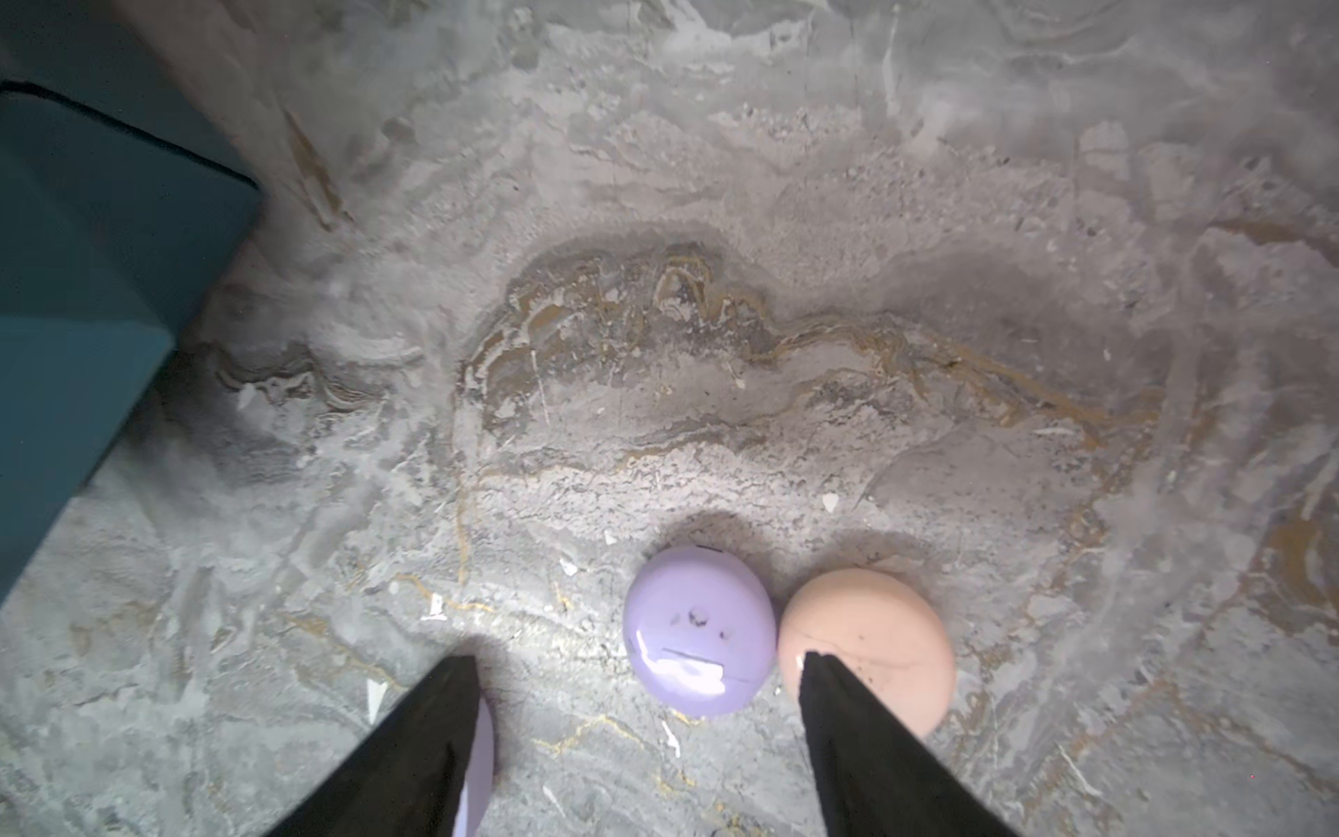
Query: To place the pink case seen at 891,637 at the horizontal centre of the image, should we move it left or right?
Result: left
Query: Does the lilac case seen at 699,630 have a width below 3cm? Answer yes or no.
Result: no
